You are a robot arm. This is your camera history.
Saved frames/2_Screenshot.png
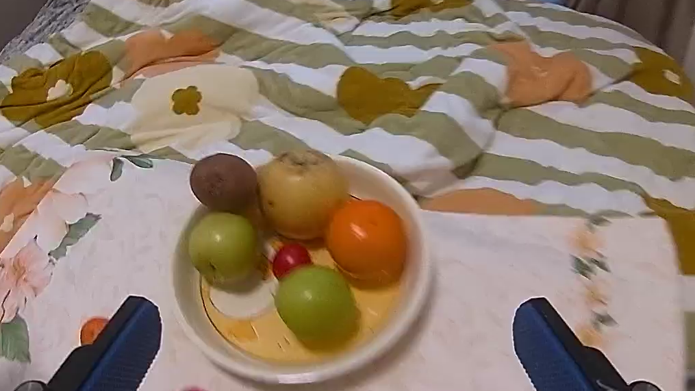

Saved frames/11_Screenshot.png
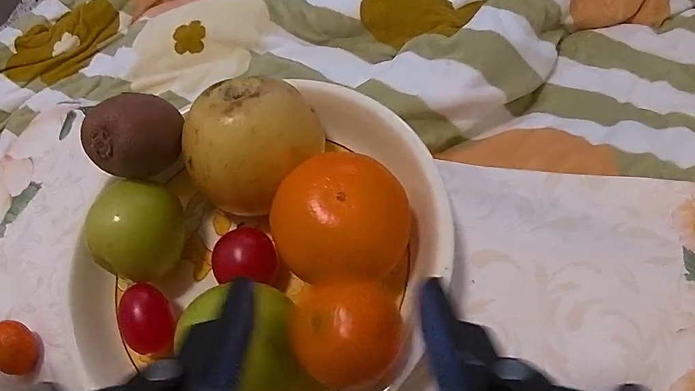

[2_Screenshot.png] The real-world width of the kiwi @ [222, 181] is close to 0.051 metres.
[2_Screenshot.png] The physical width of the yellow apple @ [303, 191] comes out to 0.067 metres.
